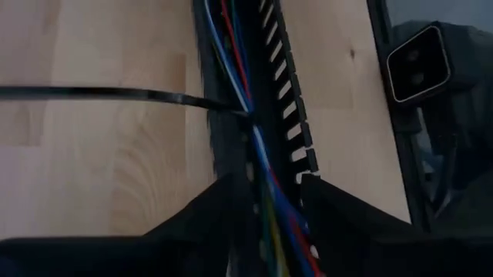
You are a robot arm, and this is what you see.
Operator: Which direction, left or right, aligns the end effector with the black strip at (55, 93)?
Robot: Easy: left.
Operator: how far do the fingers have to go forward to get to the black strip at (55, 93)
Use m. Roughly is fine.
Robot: Around 0.06 meters to go.
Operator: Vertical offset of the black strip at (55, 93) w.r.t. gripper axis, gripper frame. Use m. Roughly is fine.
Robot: Move 0.03 meters up.
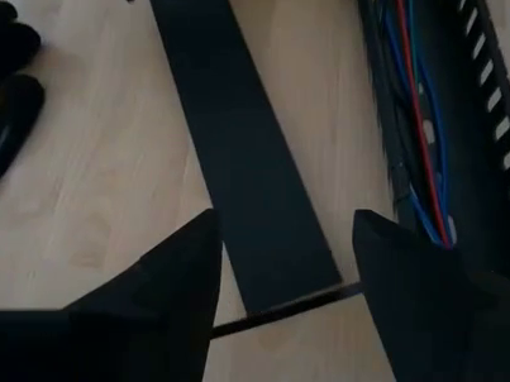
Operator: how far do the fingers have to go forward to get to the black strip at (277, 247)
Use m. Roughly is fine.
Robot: Around 0.09 meters to go.
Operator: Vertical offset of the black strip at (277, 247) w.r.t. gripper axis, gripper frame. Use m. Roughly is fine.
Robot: Move 0.06 meters down.
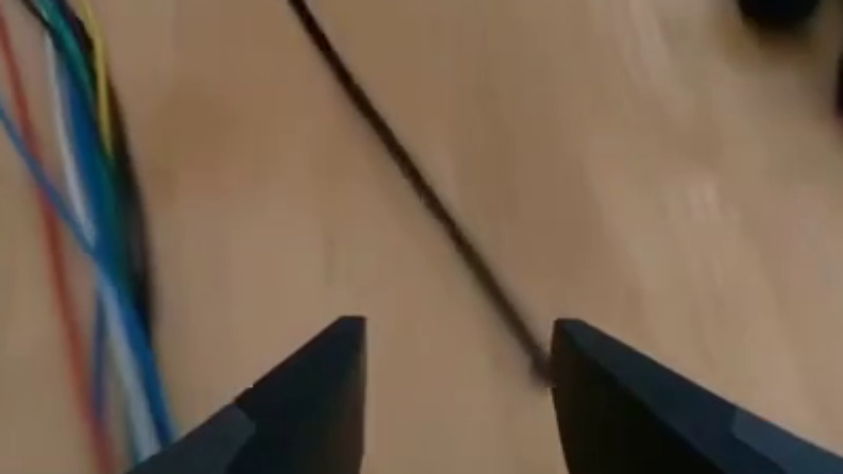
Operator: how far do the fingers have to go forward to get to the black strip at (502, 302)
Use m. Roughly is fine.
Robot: Around 0.08 meters to go.
